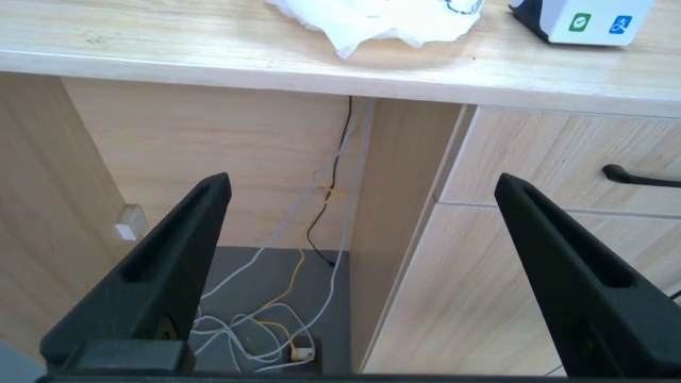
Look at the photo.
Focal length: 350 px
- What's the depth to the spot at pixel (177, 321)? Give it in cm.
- 8.5 centimeters.
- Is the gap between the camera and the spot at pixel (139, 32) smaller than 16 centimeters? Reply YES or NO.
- NO.
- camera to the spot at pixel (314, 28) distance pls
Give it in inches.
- 13.1 inches.
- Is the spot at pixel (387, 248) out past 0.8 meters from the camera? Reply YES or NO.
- NO.
